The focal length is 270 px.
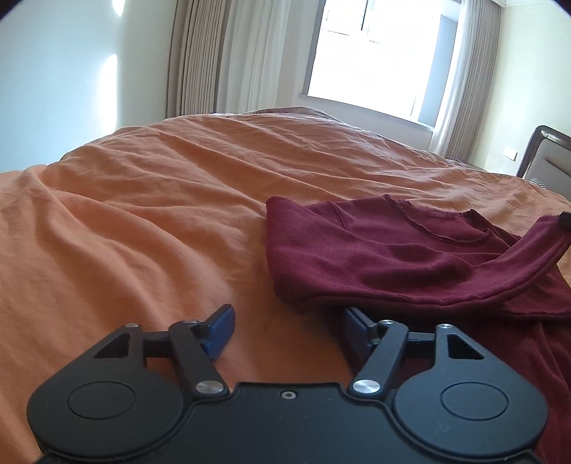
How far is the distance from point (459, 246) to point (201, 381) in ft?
1.166

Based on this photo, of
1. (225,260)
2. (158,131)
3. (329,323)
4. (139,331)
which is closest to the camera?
(139,331)

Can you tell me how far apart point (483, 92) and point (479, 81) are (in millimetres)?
127

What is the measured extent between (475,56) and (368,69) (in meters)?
1.311

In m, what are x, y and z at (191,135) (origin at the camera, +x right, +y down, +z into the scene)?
(-0.174, -0.197, 0.426)

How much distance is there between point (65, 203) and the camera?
0.194m

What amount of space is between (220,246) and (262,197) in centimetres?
13.2

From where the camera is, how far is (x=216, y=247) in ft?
0.750

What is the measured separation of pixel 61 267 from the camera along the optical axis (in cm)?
12.8

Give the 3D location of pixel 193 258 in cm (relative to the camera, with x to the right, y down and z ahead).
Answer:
(-7.5, 1.0, 20.0)

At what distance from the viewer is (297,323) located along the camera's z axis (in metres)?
0.181

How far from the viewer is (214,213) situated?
26.7 centimetres

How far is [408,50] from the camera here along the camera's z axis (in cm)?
236.7

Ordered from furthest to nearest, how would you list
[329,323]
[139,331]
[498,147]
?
[498,147] > [329,323] > [139,331]

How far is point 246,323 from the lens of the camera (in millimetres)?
170

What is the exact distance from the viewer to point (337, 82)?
8.686 ft

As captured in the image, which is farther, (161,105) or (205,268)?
(161,105)

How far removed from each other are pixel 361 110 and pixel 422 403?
2.798 metres

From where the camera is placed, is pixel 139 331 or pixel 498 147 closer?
pixel 139 331

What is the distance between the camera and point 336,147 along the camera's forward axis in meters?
0.497

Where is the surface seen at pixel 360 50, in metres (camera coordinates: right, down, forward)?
(0.841, -2.303, 2.447)

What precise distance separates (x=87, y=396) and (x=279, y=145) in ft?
1.580
